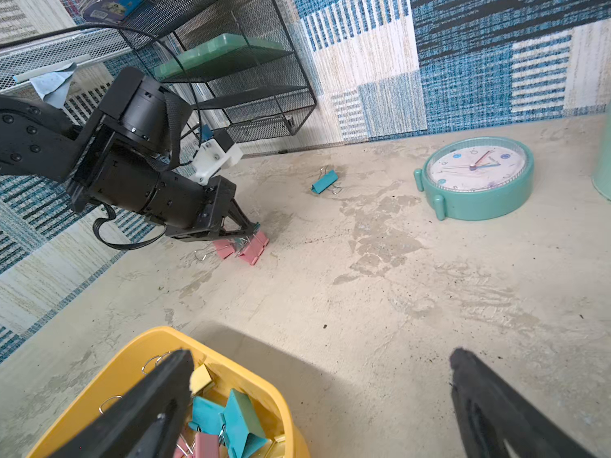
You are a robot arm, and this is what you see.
**What distance is the round teal clock from the robot's fingertips?
Options: 32 centimeters | 20 centimeters**
32 centimeters

**how far the teal clip @ column 245, row 433 from gripper fingers
Options: 5 centimeters | 18 centimeters | 10 centimeters | 3 centimeters**
18 centimeters

